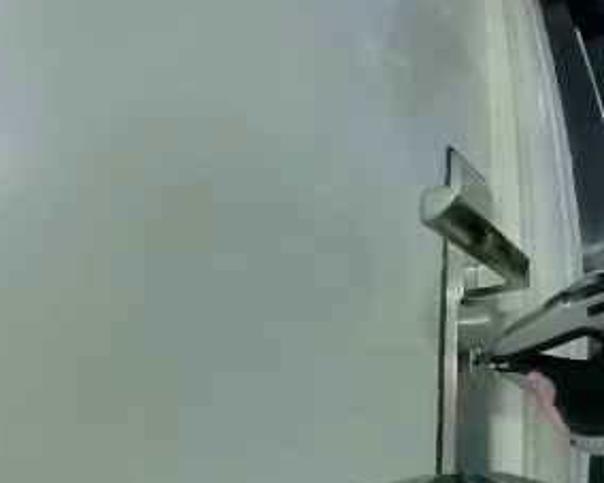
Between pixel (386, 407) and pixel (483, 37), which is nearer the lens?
Pixel (386, 407)
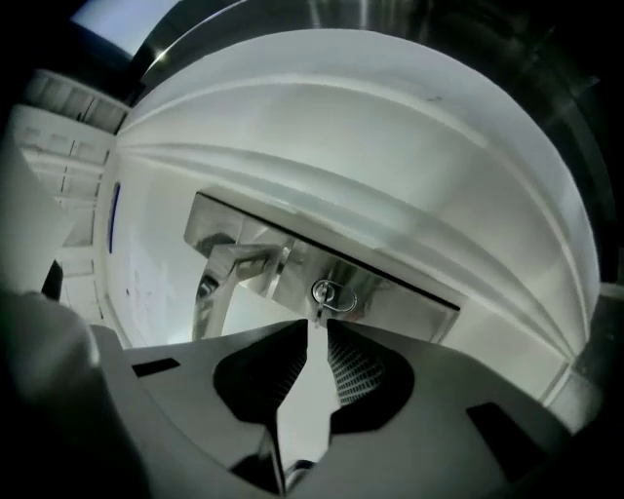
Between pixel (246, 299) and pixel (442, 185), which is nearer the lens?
Pixel (442, 185)
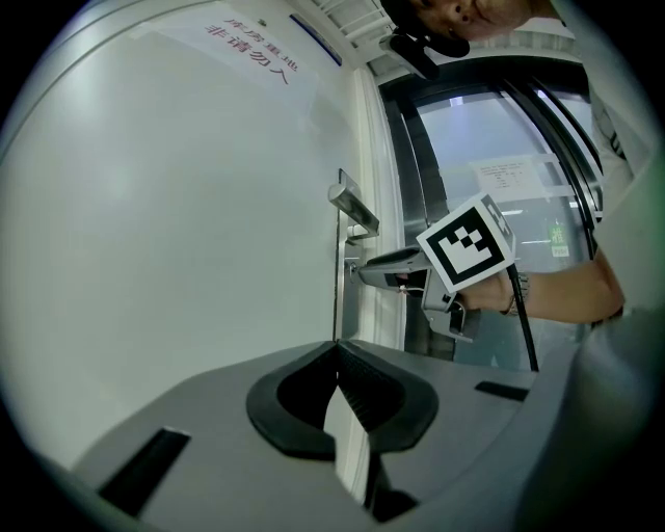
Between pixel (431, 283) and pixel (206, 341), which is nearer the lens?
Pixel (206, 341)
